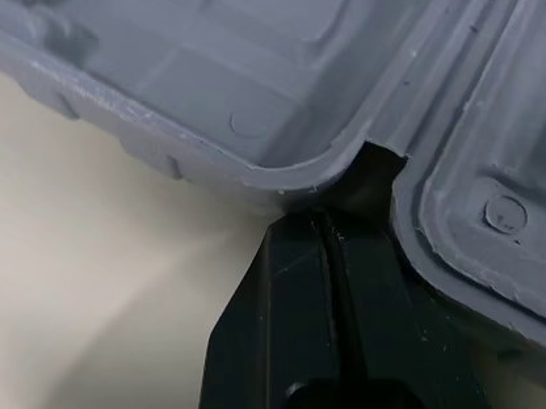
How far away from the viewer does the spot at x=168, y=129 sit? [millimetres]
~89 millimeters
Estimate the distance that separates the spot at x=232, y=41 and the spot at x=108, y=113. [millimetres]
~32 millimeters
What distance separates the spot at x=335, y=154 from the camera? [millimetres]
~82 millimeters
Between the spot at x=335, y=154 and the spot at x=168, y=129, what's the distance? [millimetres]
~29 millimeters
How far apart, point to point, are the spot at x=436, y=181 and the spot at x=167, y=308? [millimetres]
~52 millimeters
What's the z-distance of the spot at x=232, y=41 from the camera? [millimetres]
~108 millimeters
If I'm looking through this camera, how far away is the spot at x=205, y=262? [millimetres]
~95 millimeters
